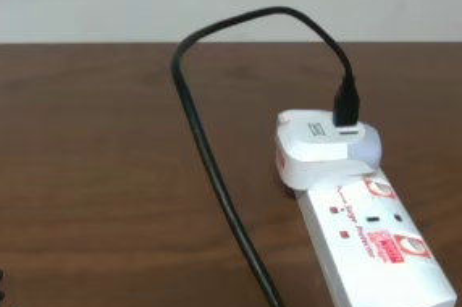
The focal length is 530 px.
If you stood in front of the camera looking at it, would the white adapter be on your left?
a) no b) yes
b
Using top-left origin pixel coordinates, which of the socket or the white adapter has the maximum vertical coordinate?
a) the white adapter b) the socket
b
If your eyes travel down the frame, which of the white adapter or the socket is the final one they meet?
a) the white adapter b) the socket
b
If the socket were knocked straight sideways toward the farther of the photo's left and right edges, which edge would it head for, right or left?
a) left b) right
a
